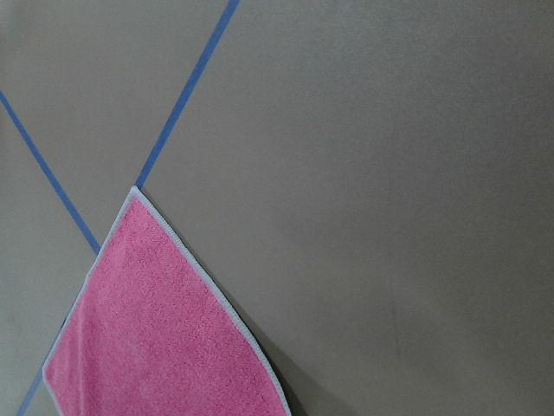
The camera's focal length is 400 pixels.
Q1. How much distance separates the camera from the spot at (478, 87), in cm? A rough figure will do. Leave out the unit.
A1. 20

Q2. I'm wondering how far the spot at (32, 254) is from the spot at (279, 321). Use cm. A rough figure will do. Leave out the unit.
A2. 35

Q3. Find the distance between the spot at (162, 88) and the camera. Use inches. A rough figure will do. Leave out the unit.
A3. 13

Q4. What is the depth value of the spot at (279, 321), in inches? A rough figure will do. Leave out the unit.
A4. 10

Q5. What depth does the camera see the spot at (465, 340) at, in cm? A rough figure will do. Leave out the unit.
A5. 20

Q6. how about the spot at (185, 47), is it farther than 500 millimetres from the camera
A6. no

